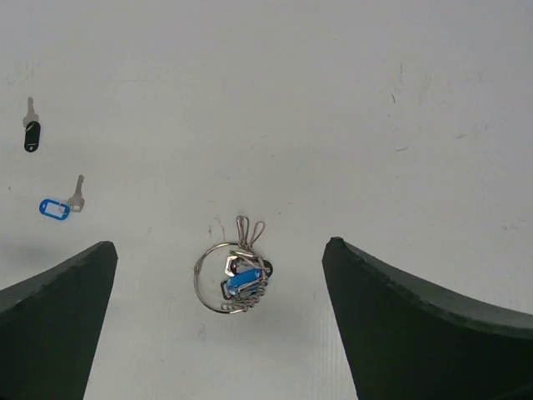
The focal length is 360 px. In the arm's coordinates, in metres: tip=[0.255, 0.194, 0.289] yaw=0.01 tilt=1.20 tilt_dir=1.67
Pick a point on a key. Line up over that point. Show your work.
Key: at (77, 194)
Going straight down, the gripper lands at: (270, 290)
Offset right in the image ~ -0.256 m
Offset up in the image ~ 0.130 m
Image right, in the arm's axes = (cos(yaw), sin(yaw)) = (cos(0.01), sin(0.01)) = (1.000, 0.010)
Image up, in the arm's axes = (-sin(yaw), cos(yaw)) = (-0.010, 1.000)
Move = offset right * image right + offset up * image up = -0.256 * (1.000, 0.010) + 0.130 * (-0.010, 1.000) = (-0.257, 0.127) m
Target = tip + move = (0.255, 0.194) + (-0.257, 0.127) = (-0.002, 0.321) m
Length of the move = sqrt((-0.257)**2 + 0.127**2) = 0.287 m
Lined up to begin with (within 0.02 m)? 0.287 >= 0.02, so no
